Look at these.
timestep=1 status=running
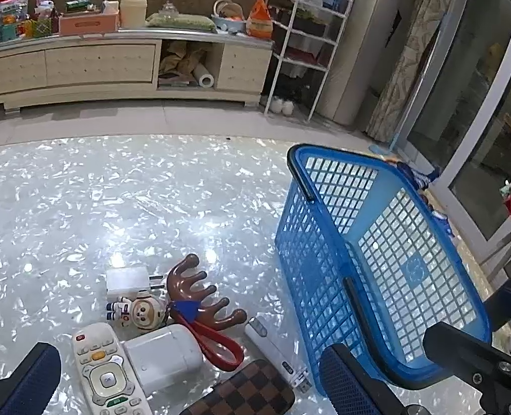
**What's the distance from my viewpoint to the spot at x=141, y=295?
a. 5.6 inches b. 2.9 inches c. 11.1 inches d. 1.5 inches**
c

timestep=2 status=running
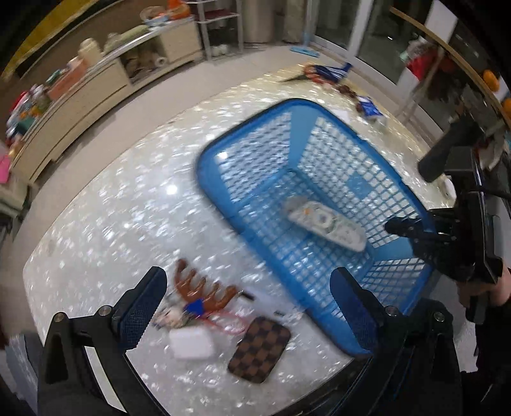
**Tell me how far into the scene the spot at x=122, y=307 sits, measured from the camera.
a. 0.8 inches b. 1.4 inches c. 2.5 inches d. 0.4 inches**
c

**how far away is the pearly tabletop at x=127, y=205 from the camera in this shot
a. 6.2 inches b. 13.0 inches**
b

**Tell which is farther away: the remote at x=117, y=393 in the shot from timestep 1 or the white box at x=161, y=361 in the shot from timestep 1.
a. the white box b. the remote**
a

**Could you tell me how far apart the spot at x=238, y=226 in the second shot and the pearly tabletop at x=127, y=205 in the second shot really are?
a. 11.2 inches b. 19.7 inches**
a

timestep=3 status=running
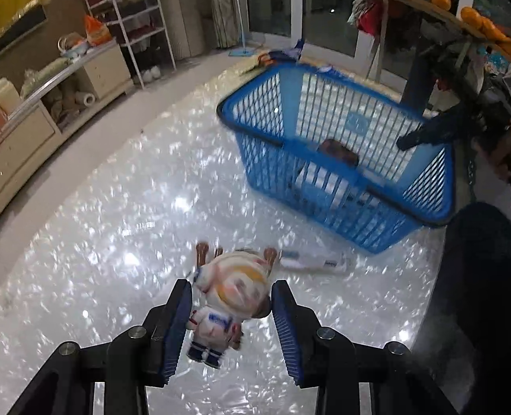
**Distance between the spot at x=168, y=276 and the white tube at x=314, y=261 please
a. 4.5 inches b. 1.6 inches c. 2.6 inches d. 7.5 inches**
d

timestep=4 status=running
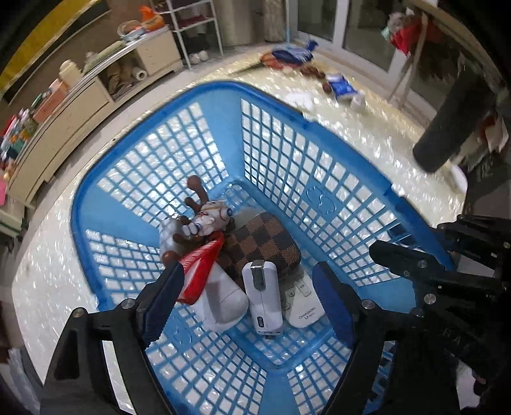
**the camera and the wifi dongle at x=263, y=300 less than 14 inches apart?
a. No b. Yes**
b

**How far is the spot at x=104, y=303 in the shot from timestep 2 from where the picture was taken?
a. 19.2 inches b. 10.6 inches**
b

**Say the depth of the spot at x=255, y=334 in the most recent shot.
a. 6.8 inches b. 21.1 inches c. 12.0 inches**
a

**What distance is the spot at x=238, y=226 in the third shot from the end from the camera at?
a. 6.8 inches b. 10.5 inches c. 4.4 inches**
a

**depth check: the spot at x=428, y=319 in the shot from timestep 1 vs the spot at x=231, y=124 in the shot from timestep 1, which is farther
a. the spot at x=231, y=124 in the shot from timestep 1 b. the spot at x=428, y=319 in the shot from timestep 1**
a

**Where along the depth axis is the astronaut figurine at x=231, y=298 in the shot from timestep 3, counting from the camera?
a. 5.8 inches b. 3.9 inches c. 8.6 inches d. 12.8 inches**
b

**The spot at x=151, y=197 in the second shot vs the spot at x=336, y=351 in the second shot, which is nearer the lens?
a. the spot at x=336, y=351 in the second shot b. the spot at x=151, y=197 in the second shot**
a

